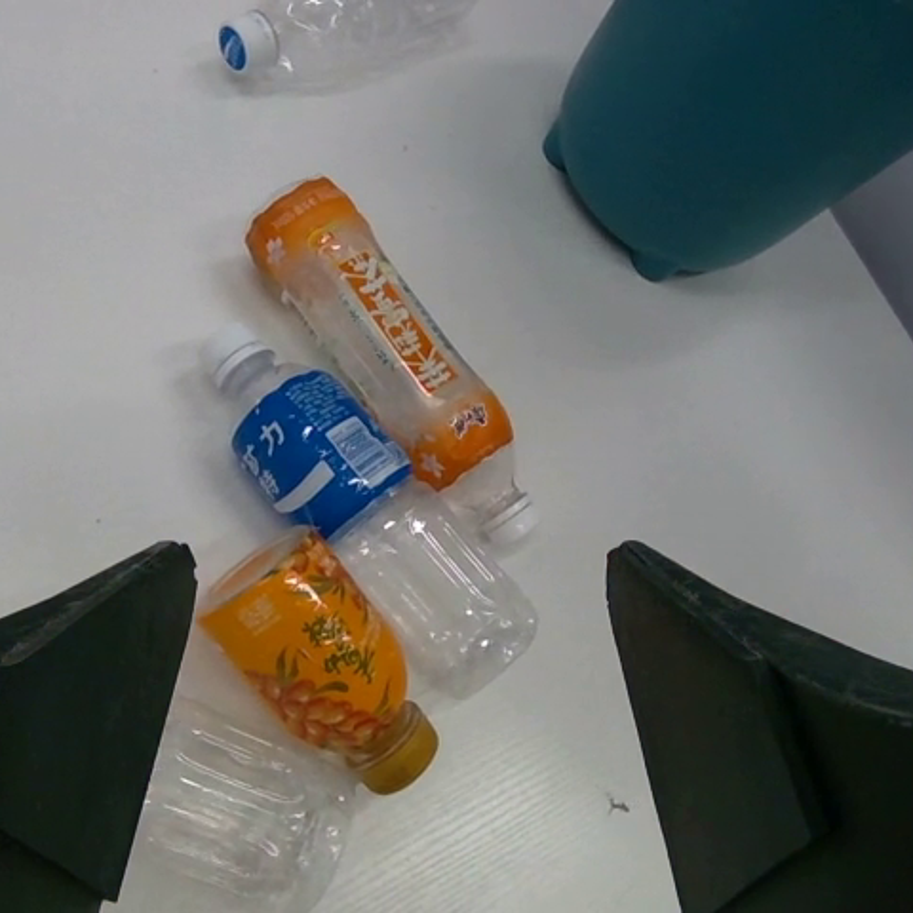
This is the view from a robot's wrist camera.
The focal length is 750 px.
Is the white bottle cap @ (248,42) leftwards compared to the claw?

yes

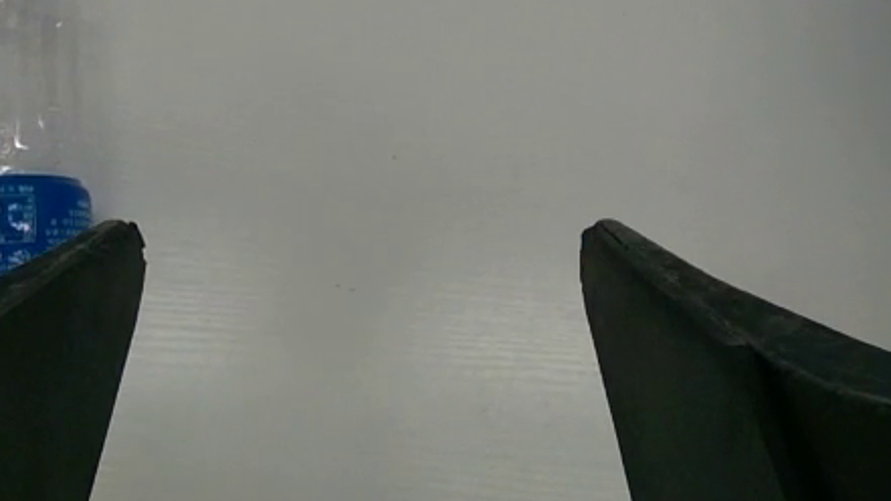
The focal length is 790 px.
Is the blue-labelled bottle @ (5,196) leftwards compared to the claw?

yes

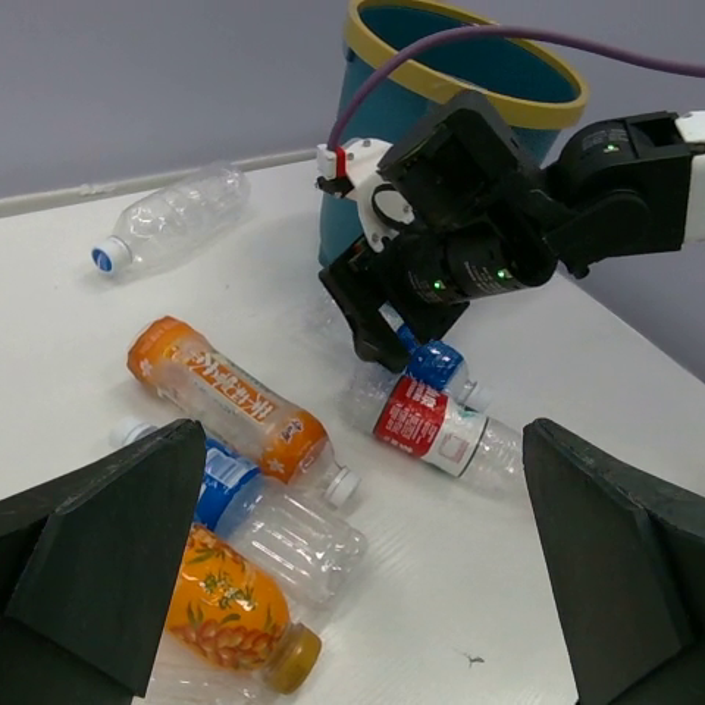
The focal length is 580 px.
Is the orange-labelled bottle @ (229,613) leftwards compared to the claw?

yes

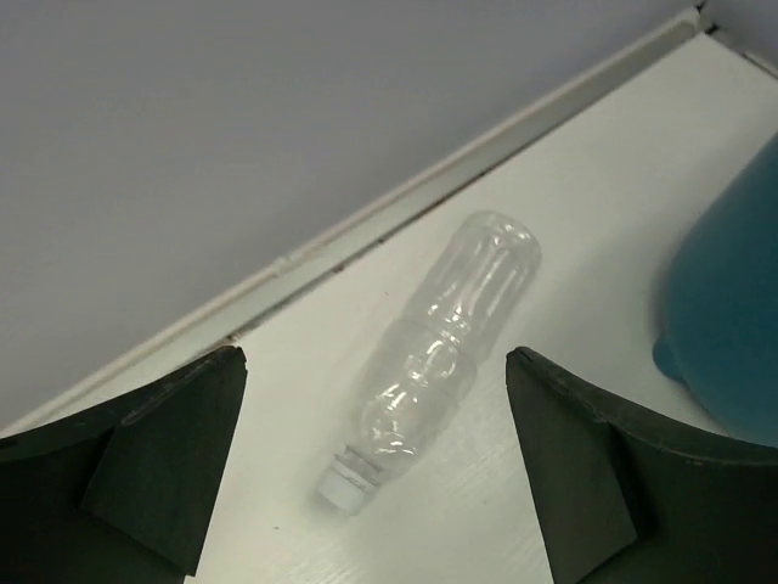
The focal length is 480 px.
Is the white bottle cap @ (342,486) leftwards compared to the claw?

yes

